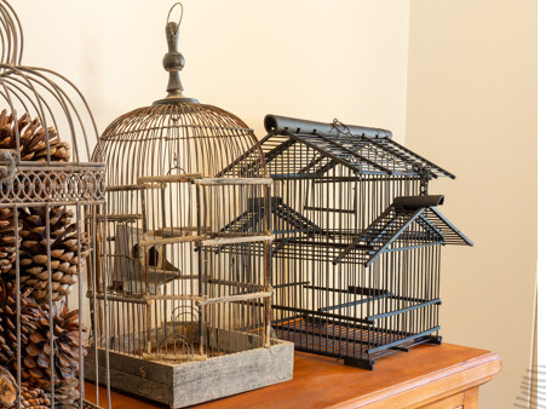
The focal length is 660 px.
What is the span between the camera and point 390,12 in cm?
194

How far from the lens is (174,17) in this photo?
1350mm

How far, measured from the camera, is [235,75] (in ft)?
4.85

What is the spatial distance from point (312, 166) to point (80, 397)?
75 centimetres

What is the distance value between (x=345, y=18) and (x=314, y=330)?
87 cm

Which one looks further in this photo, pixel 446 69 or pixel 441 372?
pixel 446 69

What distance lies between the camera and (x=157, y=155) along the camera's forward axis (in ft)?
4.07

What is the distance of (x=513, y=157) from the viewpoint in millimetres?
1774

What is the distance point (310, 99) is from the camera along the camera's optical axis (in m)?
1.68

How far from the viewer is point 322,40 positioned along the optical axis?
1.71m

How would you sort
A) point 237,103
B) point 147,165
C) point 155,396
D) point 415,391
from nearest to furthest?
point 155,396, point 415,391, point 147,165, point 237,103

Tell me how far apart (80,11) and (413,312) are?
0.81 metres

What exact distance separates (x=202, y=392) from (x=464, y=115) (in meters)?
1.25

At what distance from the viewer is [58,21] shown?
1123 millimetres

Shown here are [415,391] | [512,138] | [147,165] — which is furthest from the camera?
[512,138]

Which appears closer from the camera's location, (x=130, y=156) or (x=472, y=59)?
(x=130, y=156)

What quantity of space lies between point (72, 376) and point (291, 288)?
33.9 inches

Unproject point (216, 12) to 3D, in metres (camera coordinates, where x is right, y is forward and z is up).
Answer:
(-0.13, 1.43, 0.39)

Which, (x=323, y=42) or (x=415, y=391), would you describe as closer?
(x=415, y=391)

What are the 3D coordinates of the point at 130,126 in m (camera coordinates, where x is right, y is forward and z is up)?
(-0.24, 1.12, 0.13)

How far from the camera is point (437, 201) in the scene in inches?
47.0

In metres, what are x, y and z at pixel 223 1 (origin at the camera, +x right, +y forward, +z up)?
(-0.11, 1.45, 0.42)

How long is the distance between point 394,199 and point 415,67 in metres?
0.79
